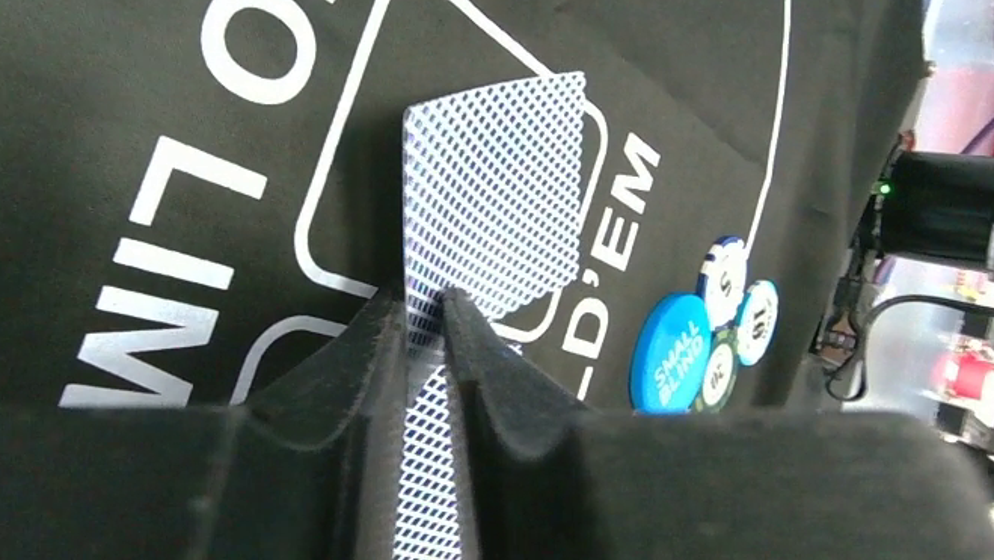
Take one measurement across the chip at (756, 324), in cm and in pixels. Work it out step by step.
Physical span ≈ 4.0 cm
Edges: (746, 366), (767, 281)
Span in the image = √((767 - 746)² + (366 - 281)²) = 88 px
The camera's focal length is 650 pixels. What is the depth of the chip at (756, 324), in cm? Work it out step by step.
Distance = focal length × physical span / span in the image = 650 × 4.0 / 88 = 29.5 cm
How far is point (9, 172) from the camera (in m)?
0.097
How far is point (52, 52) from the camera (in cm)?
9.8
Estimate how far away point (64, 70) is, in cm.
9.9
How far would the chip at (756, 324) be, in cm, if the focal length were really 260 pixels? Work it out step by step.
Distance = focal length × physical span / span in the image = 260 × 4.0 / 88 = 11.8 cm
